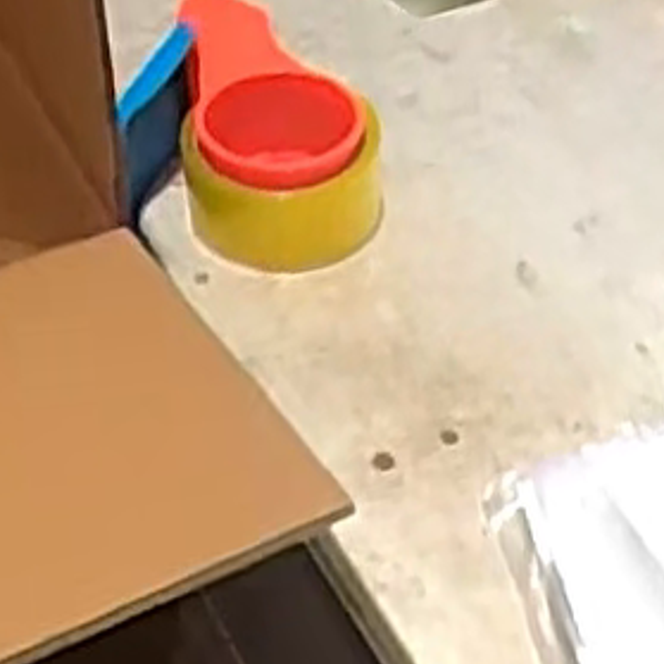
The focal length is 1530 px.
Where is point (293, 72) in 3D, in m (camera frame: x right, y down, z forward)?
(-0.018, -0.124, 0.751)

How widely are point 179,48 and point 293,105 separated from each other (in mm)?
82

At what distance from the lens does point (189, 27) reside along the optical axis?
30.63 inches

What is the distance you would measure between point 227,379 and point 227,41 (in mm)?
240

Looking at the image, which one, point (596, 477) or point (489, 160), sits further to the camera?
point (489, 160)

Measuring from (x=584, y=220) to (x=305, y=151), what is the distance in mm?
147

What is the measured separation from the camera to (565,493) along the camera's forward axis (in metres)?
0.581

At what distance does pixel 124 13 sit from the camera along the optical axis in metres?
0.947

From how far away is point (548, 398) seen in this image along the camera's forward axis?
2.180 ft

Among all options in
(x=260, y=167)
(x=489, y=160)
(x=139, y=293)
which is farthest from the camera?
(x=489, y=160)

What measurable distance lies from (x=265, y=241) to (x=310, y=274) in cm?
2.7

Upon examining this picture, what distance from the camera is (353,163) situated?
2.309 ft

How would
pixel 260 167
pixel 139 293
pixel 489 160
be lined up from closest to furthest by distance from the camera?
pixel 139 293 → pixel 260 167 → pixel 489 160

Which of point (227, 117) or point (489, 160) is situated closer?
point (227, 117)

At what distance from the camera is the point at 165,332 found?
608 mm

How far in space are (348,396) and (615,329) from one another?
0.422 feet

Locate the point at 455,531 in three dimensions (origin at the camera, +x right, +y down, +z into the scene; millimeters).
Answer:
(50, 81, 613)

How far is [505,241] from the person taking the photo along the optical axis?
29.53 inches

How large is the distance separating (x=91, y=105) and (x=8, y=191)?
0.484ft

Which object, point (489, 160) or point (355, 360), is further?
point (489, 160)

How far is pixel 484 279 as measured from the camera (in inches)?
28.83

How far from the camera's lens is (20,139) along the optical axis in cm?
119.7

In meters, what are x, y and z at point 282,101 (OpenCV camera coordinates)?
(-0.023, -0.107, 0.723)
